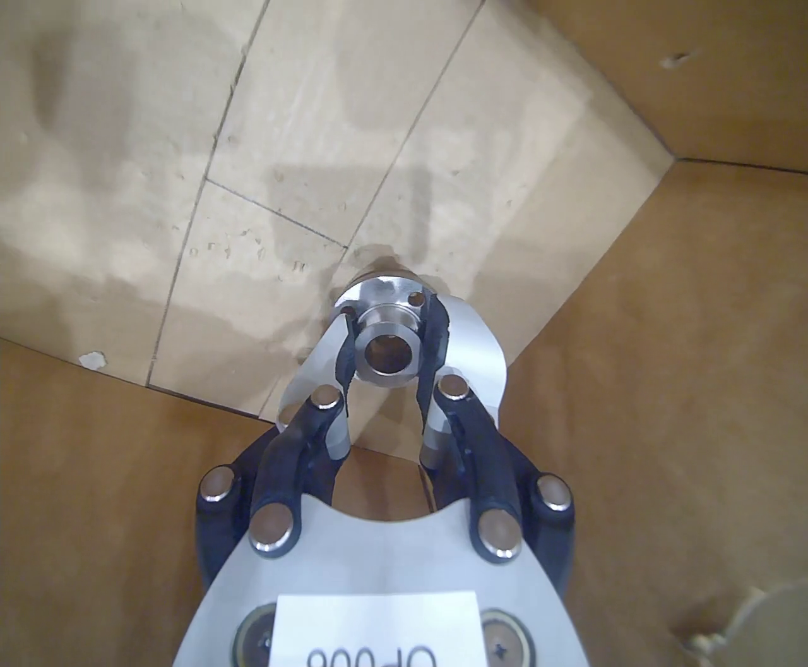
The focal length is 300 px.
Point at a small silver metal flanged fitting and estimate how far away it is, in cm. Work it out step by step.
Location: (387, 351)
Endpoints: (368, 381), (387, 271)
Apparent span = sqrt((387 - 368)^2 + (381 - 271)^2) = 112 px
True span: about 4.8 cm
Distance = focal length * true span / apparent span = 300 * 4.8 / 112 = 12.9 cm
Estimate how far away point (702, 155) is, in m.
0.113
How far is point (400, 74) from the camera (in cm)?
10.5
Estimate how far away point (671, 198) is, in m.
0.127
